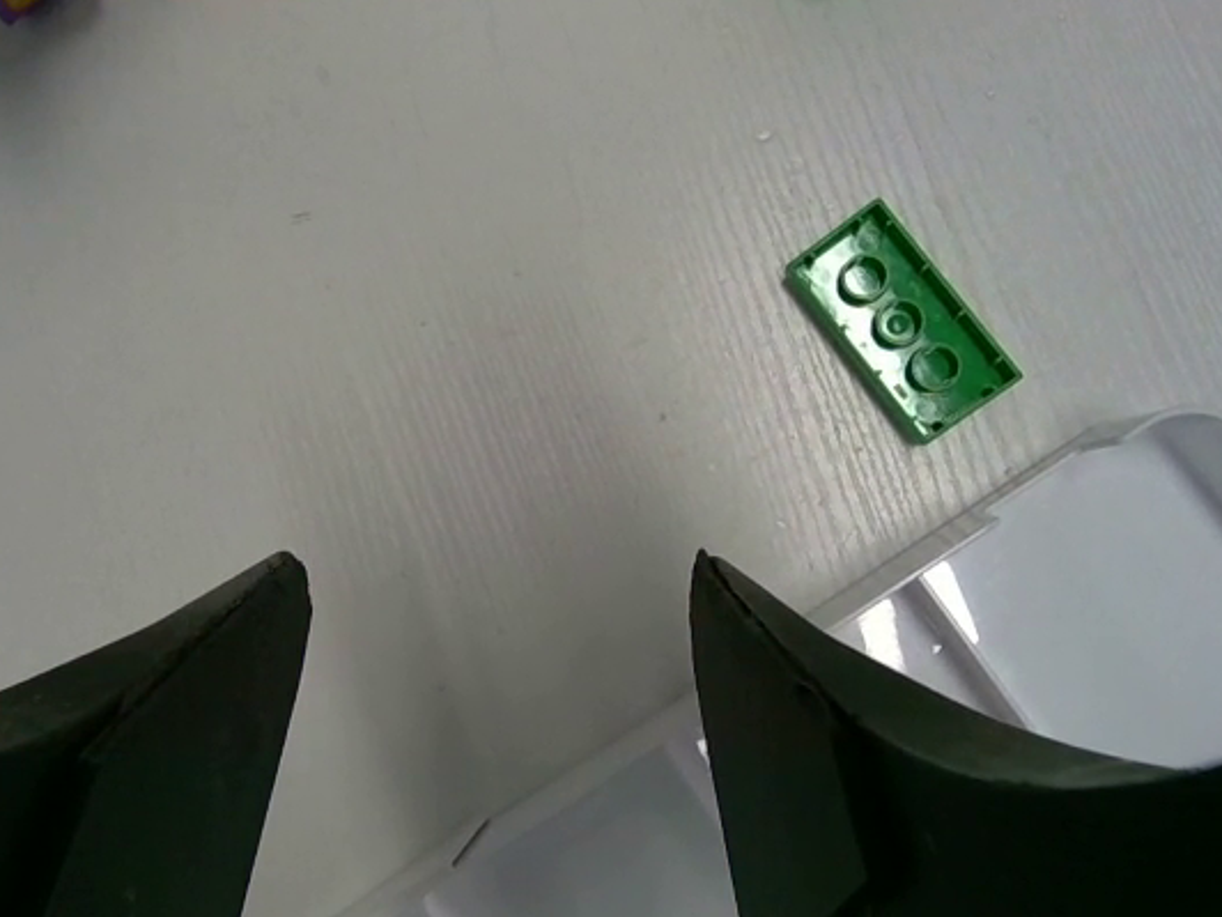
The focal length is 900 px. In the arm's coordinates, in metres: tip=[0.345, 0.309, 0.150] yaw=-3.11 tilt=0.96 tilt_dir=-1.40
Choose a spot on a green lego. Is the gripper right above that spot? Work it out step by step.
Green lego: at (926, 357)
Going straight down, the gripper lands at: (602, 555)
Error right in the picture ~ 0.094 m
Error up in the picture ~ 0.056 m
Picture right, in the arm's axes = (cos(yaw), sin(yaw)) = (cos(-3.11), sin(-3.11)) = (-1.000, -0.032)
Picture up, in the arm's axes = (-sin(yaw), cos(yaw)) = (0.032, -1.000)
Move = error right * picture right + error up * picture up = 0.094 * (-1.000, -0.032) + 0.056 * (0.032, -1.000) = (-0.092, -0.059) m
Goal = tip + move = (0.345, 0.309) + (-0.092, -0.059) = (0.253, 0.250) m
Length of the move = sqrt((-0.092)**2 + (-0.059)**2) = 0.109 m
Lined up (within 0.02 m)? 0.109 >= 0.02, so no
